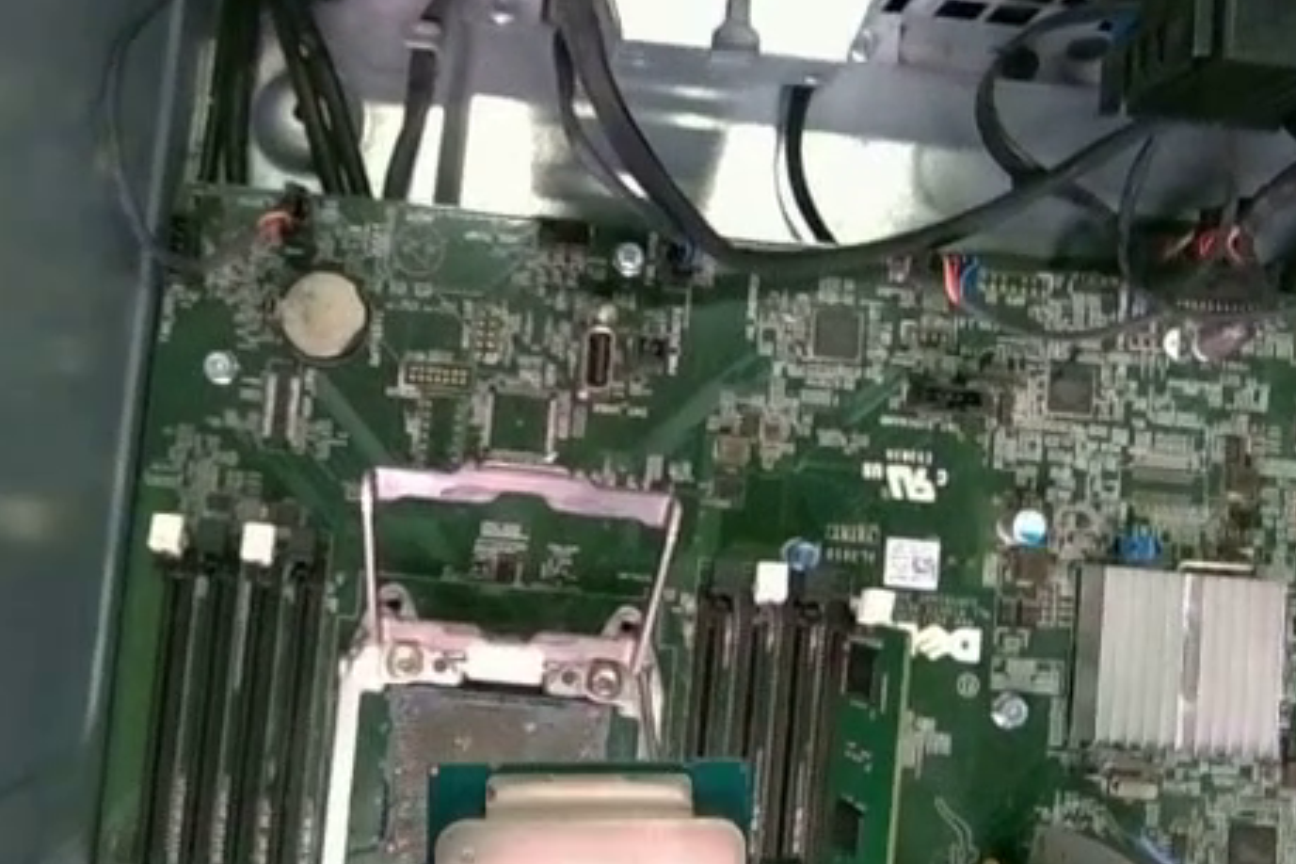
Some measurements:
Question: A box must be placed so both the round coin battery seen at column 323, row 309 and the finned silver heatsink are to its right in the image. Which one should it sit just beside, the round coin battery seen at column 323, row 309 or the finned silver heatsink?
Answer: the round coin battery

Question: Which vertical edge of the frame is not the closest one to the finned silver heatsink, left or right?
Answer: left

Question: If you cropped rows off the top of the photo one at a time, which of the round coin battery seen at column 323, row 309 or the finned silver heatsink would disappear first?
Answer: the round coin battery

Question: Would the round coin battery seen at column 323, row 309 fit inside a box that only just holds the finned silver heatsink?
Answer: yes

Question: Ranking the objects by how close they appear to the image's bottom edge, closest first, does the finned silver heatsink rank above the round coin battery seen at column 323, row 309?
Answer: yes

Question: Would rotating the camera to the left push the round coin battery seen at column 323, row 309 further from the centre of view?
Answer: no

